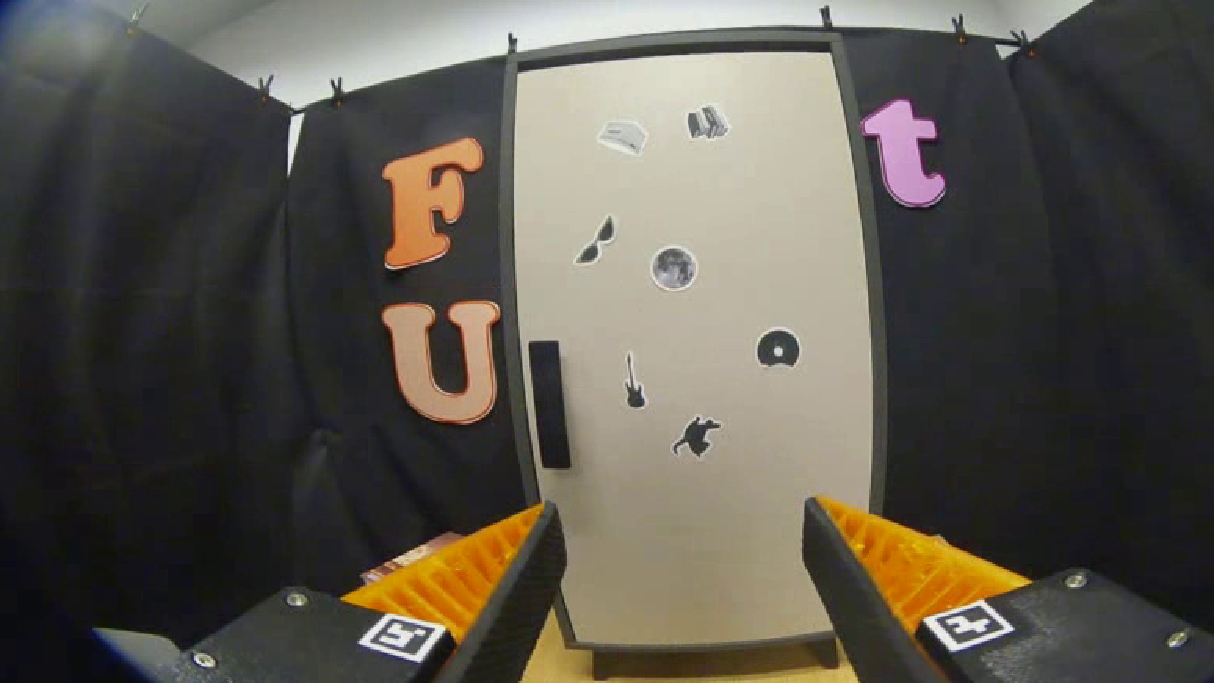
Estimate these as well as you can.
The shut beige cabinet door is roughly 357 millimeters across.
